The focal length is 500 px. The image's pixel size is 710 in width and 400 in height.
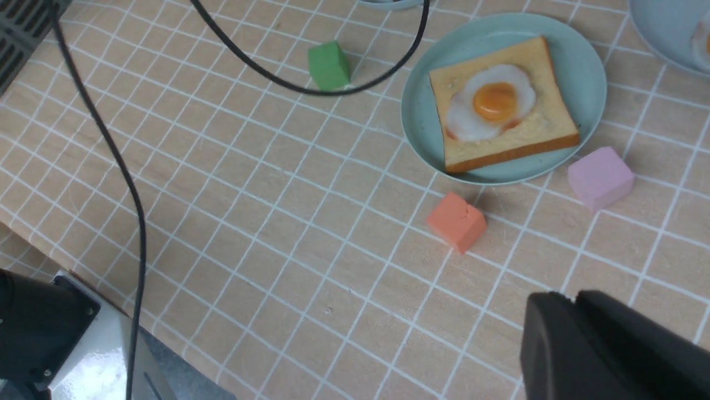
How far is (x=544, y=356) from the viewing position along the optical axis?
0.088 meters

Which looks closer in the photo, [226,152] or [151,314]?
[151,314]

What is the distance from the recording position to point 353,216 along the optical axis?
49.9cm

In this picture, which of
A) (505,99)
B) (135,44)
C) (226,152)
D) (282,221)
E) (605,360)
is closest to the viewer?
(605,360)

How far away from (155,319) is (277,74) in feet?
1.016

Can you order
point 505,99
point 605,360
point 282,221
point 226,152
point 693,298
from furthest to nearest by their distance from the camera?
point 226,152, point 282,221, point 505,99, point 693,298, point 605,360

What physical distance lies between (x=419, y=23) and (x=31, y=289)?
48.5 cm

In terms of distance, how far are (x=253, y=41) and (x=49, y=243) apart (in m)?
0.355

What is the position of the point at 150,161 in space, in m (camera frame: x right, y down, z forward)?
(-0.265, -0.059, 0.621)

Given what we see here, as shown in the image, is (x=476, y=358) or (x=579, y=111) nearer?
(x=476, y=358)

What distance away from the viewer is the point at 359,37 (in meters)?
0.588

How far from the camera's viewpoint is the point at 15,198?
0.675 m

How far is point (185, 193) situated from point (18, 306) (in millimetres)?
195

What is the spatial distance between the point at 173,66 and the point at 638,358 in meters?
0.695

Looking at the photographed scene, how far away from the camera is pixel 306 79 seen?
59.0 centimetres

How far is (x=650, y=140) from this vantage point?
0.435 m

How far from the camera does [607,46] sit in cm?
48.2

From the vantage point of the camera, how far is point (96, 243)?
0.597m

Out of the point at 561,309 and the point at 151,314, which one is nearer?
the point at 561,309

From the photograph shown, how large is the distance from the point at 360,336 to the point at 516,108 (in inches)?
9.77

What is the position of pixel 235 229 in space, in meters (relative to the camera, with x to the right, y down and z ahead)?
(-0.140, 0.022, 0.540)

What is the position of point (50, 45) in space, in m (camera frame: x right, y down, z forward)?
(-0.491, -0.254, 0.785)

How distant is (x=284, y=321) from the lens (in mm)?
480
